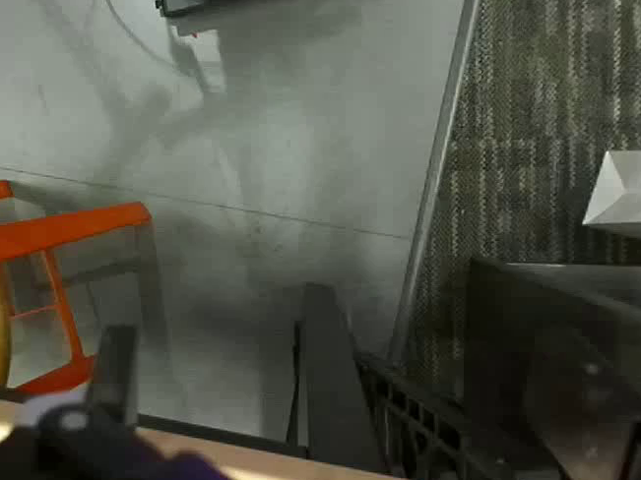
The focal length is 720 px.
Tell me the distance from the viewpoint to the surface at x=357, y=214. (in meters)
Answer:
1.28 meters.
How far away from the viewer does the surface at x=257, y=45 sit in meters?
Answer:
1.27 meters.
Depth-wise, the surface at x=507, y=247 or the surface at x=432, y=402: which comes first?
Answer:
The surface at x=432, y=402.
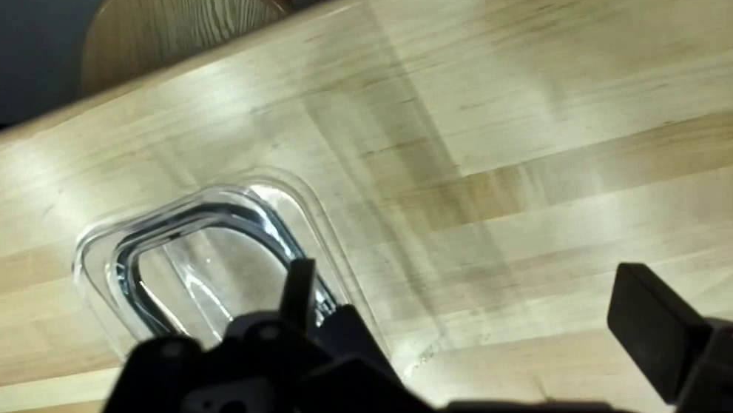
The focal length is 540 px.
Tell me the distance from the viewpoint to the surface at x=669, y=155. (in meters)
Answer:
0.24 meters.
How far away from the viewer does the surface at x=521, y=32 sit in meters?
Answer:
0.23 meters.
Depth-wise, the surface at x=279, y=187 or the surface at x=306, y=322: which comes first?
Answer:
The surface at x=306, y=322.
